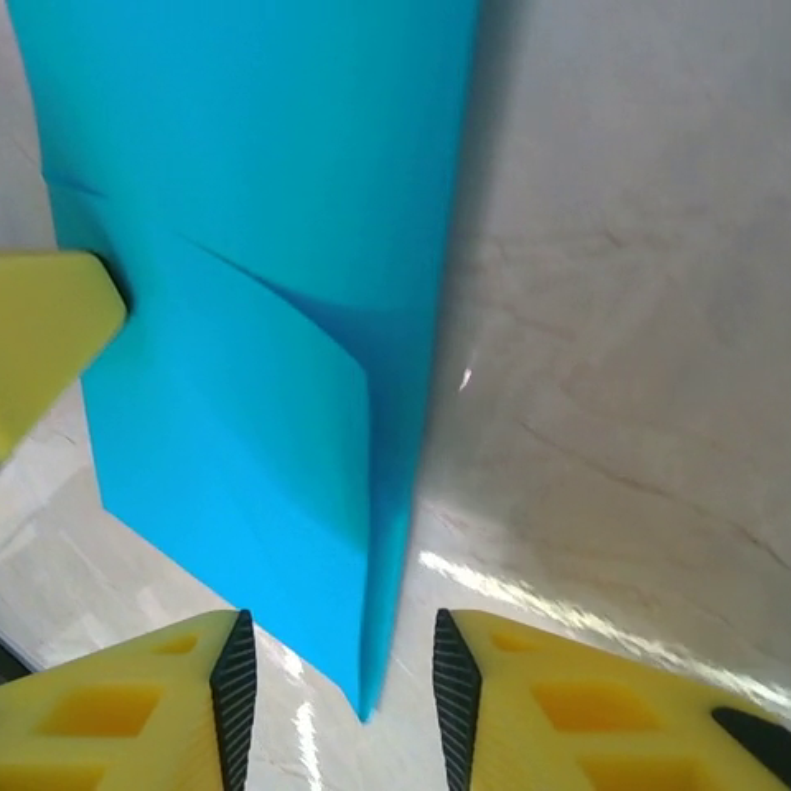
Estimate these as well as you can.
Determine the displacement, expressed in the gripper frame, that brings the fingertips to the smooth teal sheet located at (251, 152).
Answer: Left 14 millimetres, up 63 millimetres, forward 33 millimetres.
